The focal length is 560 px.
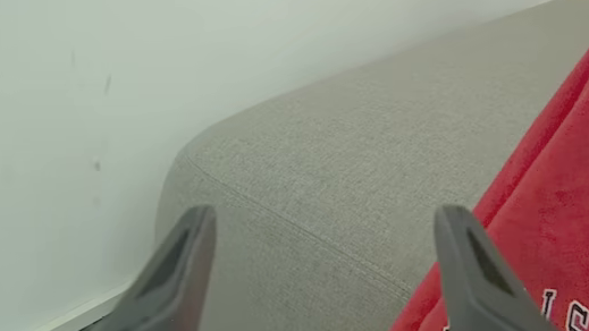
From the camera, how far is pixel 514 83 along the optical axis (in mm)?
648

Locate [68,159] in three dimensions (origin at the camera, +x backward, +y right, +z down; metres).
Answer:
(-0.630, -0.251, -0.006)

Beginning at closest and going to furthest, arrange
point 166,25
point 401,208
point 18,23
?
point 401,208
point 18,23
point 166,25

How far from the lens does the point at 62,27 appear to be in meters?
0.577

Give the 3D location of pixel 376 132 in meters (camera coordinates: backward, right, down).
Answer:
(-0.542, 0.082, -0.032)

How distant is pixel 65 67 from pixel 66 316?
0.311 meters

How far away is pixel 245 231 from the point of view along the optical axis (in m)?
0.487

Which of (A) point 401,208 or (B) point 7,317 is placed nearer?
(A) point 401,208

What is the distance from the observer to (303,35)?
830 mm

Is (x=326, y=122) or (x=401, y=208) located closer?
(x=401, y=208)

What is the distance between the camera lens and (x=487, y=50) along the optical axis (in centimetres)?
75.6

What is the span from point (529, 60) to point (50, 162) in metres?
0.602

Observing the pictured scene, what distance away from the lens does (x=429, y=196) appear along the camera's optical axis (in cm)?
45.3

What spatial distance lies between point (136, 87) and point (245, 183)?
236mm

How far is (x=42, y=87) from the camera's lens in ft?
1.910

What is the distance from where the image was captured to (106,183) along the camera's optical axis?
67.5cm

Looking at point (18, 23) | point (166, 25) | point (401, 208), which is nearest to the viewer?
point (401, 208)

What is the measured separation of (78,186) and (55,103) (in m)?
0.104

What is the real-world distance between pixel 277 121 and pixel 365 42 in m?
0.421

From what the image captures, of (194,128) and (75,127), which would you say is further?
(194,128)

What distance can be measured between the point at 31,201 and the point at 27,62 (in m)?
0.152

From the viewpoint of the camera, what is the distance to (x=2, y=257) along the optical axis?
61.2 centimetres

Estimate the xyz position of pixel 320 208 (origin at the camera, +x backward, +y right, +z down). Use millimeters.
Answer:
(-464, 23, 36)
